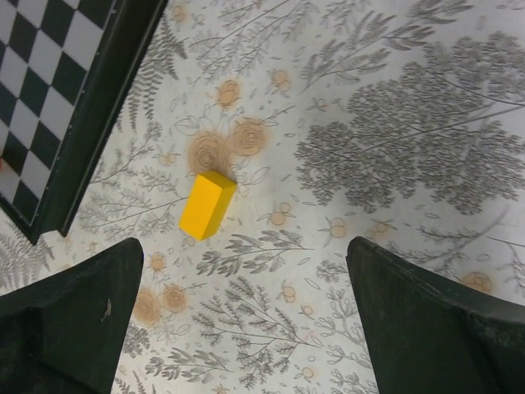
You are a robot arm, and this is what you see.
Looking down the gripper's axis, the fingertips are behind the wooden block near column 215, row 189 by 10 centimeters.
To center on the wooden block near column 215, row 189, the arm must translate left.
